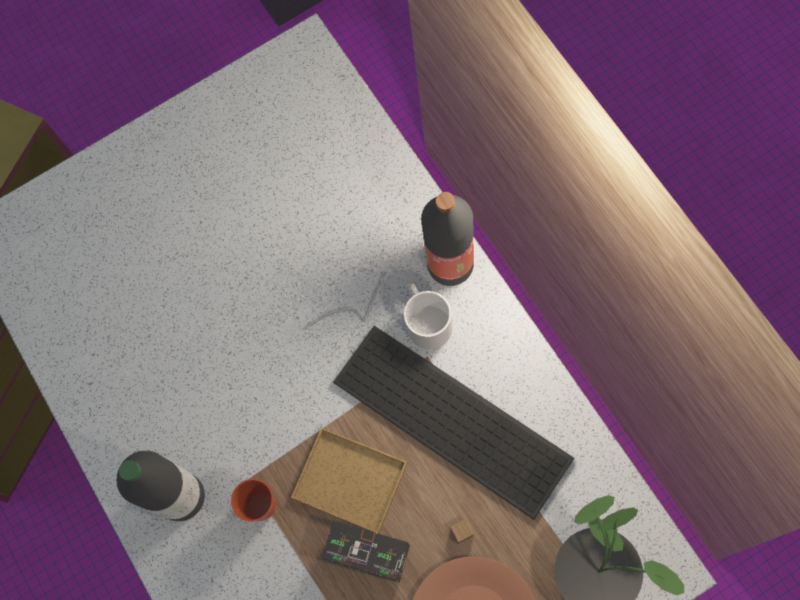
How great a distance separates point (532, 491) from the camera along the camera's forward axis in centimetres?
195.5

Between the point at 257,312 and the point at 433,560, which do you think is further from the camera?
the point at 257,312

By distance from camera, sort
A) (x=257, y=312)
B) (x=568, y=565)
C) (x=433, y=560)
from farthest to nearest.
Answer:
1. (x=257, y=312)
2. (x=433, y=560)
3. (x=568, y=565)

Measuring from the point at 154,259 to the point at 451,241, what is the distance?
624 mm

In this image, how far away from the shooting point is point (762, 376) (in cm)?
180.5

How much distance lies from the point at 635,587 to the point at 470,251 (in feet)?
2.058

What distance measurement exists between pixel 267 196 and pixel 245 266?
5.79 inches

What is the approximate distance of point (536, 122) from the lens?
6.984 feet

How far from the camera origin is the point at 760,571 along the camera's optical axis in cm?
279.7

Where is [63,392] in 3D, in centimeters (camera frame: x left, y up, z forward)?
(62.5, -17.2, 208.8)

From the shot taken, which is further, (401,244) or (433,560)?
(401,244)

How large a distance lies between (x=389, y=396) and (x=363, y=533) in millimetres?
257

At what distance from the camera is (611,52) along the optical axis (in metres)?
3.252

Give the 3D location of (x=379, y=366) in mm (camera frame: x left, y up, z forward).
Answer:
(37, -121, 2041)

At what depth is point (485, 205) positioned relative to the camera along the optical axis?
2913 mm

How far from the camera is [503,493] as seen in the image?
6.432ft

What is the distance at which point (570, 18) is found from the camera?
129.71 inches
